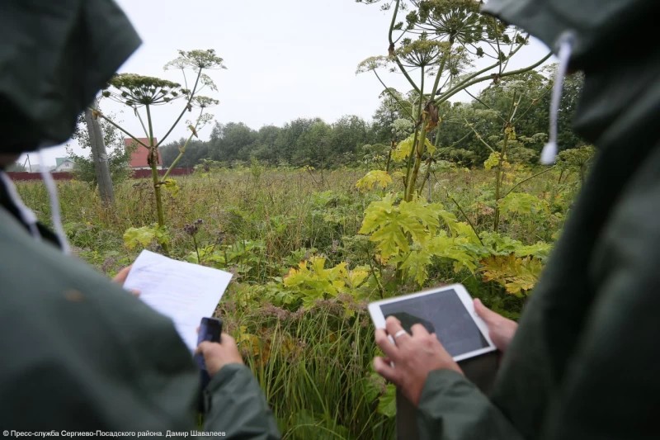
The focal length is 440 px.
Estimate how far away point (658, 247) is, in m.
0.338
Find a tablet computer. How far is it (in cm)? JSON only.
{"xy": [440, 319], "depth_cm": 75.0}
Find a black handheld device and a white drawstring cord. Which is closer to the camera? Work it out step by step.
Black handheld device: pixel (207, 335), depth ≈ 76.9 cm
White drawstring cord: pixel (557, 96), depth ≈ 48.9 cm
Compare the depths: 48.9 < 76.9
Answer: white drawstring cord
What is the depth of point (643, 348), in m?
0.349
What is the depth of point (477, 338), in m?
0.730
